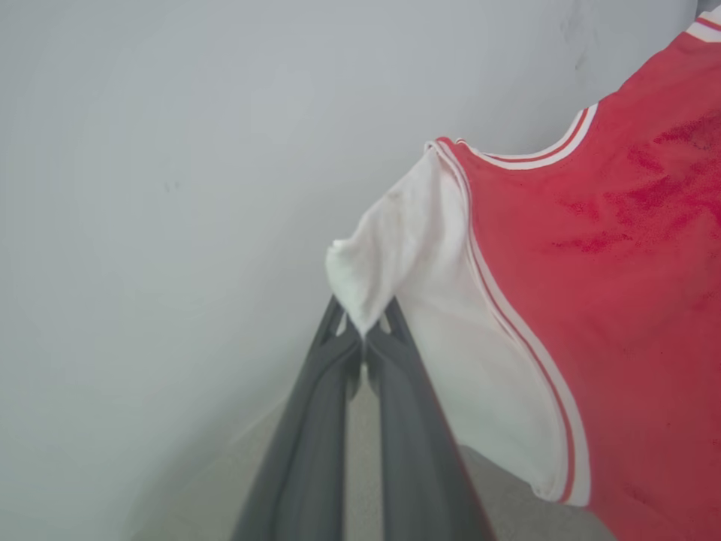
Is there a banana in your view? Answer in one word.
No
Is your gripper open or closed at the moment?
It is closed, with its fingertips pinched together on the fabric.
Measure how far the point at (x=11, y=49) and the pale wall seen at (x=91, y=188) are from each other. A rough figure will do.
around 0.13 m
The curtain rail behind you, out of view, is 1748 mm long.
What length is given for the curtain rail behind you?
1748 mm
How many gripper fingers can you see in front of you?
Two fingers
